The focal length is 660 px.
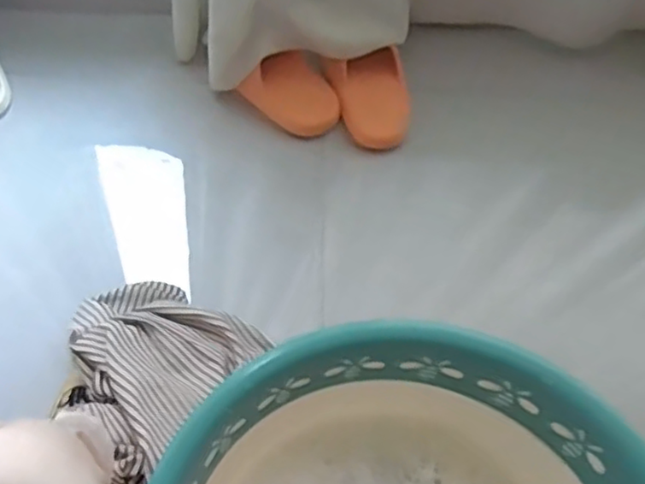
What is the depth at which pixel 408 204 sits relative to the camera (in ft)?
5.356

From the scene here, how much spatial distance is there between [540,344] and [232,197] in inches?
42.00

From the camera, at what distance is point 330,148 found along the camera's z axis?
1109mm

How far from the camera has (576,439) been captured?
0.490 metres

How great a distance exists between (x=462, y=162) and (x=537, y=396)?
1.106 metres

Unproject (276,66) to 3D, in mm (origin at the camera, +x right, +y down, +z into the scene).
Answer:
(-79, -252, 1032)

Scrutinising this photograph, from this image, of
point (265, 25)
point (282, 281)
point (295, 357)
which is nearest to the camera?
point (295, 357)

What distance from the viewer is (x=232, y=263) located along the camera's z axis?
64.44 inches

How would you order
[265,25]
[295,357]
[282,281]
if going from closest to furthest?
[295,357], [265,25], [282,281]

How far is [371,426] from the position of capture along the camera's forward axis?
52.8 cm

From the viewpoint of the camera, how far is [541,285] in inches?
72.89

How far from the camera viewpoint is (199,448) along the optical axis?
0.436 m

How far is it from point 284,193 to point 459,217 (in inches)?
17.67

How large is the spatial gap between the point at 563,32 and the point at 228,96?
22.06 inches

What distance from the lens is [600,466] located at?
0.492 metres

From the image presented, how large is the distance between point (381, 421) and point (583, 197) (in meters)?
1.230

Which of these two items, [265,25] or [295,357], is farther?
[265,25]

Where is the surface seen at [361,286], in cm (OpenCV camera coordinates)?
(8.7, 12.4, 175.7)

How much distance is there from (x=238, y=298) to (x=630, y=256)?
940 millimetres

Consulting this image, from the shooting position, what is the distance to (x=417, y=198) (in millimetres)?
1628

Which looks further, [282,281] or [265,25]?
[282,281]

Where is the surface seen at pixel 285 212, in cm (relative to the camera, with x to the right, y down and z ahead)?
(-9.5, -5.8, 153.6)
